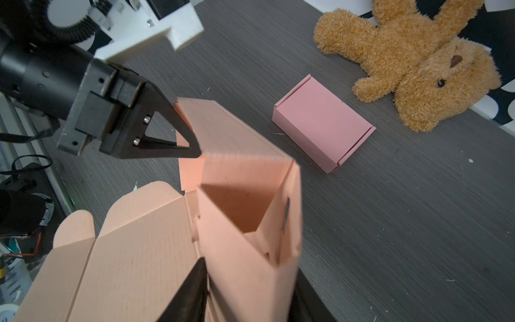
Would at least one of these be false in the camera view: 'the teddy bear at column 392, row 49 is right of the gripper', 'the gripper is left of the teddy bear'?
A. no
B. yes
A. no
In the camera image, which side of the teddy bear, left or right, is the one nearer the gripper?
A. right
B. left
B. left
